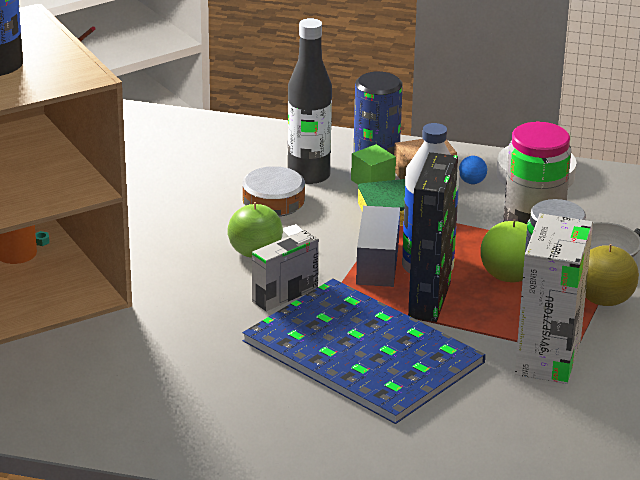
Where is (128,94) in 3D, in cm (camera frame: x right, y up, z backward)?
(-38.8, 29.5, -383.3)

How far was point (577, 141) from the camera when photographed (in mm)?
3959

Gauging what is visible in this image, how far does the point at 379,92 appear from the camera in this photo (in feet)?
8.556

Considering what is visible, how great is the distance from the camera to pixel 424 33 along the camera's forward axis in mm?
4121

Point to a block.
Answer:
(378, 246)

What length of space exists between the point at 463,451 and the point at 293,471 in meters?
0.194

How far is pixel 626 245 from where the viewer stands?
248.1cm

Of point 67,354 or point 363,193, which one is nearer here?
point 67,354

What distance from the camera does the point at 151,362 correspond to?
2.263 metres

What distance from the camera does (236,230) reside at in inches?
95.73

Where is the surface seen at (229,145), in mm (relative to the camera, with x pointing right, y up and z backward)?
(-130, 136, -2722)

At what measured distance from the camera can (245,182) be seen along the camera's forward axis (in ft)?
8.406

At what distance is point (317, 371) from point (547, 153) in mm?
444

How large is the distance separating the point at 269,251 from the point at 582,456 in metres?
0.475

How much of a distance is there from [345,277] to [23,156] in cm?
43.4

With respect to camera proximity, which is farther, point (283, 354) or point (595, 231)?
point (595, 231)

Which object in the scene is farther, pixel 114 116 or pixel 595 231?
pixel 595 231

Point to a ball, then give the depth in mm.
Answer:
[473,169], 2610 mm

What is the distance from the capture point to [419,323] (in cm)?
231.8
